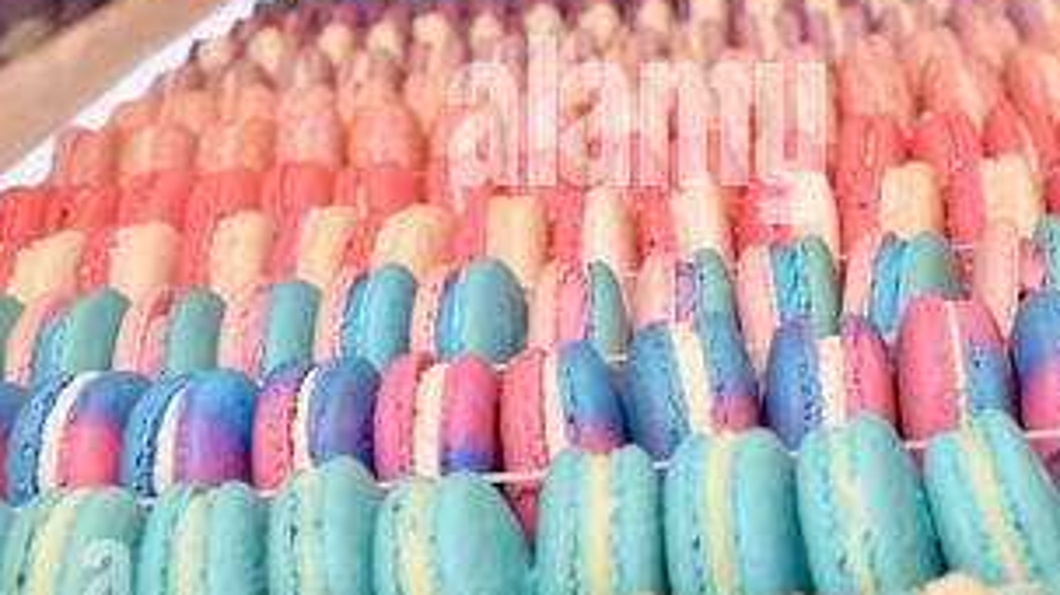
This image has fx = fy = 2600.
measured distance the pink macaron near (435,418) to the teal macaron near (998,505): 0.172 m
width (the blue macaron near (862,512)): 0.043 m
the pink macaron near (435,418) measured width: 0.041 m
